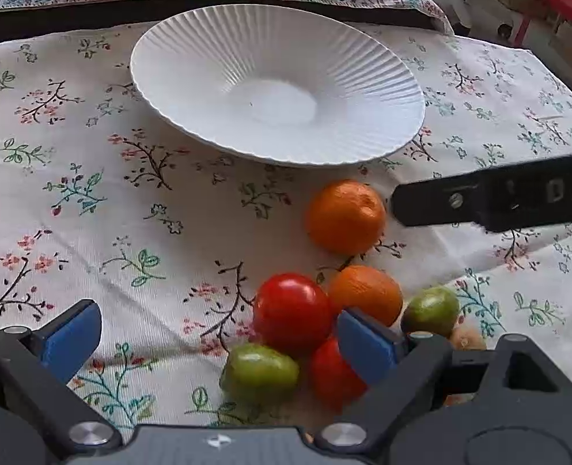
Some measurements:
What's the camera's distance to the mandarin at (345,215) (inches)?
8.8 in

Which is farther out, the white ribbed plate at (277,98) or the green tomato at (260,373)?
the white ribbed plate

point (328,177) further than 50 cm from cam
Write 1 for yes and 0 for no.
0

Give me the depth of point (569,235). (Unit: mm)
292 mm

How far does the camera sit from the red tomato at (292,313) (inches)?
7.4 in

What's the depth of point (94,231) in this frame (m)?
0.223 m

